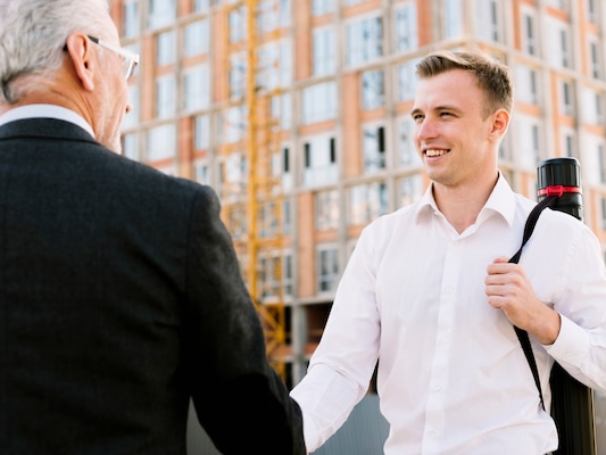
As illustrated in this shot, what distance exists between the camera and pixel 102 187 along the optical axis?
1.71 meters

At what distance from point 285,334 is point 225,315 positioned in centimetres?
3488

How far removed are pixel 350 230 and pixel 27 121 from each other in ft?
101

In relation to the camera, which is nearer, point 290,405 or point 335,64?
point 290,405

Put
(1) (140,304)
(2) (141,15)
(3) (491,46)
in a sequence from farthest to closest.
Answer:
(2) (141,15) → (3) (491,46) → (1) (140,304)

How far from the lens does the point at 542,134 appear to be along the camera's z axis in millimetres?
33037

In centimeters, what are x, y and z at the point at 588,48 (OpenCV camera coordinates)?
(1133, -711, 3615)

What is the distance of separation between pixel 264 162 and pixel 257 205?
5.75 feet

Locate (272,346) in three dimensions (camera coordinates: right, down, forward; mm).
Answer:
(-1191, 4610, 35126)

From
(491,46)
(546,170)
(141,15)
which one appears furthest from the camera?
(141,15)

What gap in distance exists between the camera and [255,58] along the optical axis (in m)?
36.9

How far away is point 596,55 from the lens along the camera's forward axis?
120 feet

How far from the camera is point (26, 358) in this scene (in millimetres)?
1605

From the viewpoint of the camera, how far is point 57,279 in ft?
5.35

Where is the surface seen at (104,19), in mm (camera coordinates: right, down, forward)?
(-422, -440, 1918)

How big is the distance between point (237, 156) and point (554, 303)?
34.7 m

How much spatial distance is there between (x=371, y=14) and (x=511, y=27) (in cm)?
509

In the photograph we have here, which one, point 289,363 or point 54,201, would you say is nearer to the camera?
point 54,201

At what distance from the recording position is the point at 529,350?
279 cm

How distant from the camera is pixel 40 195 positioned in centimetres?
168

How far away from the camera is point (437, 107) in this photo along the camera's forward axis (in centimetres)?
307

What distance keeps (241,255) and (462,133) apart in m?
34.8

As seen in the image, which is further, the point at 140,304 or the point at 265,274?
the point at 265,274
